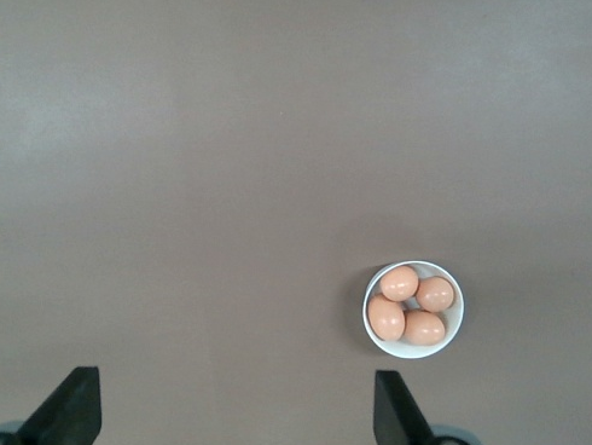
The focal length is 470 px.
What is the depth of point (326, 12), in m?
0.548
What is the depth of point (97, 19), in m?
0.548
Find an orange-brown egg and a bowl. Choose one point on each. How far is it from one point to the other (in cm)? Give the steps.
Orange-brown egg: at (386, 313), depth ≈ 54.3 cm
Bowl: at (399, 347), depth ≈ 55.1 cm
Difference in the image plane ≈ 4.5 cm
Depth difference = 55.1 - 54.3 = 0.8 cm
Distance = √(difference in the image plane² + depth difference²) = √(4.5² + 0.8²) = 4.6 cm
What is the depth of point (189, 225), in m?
0.578
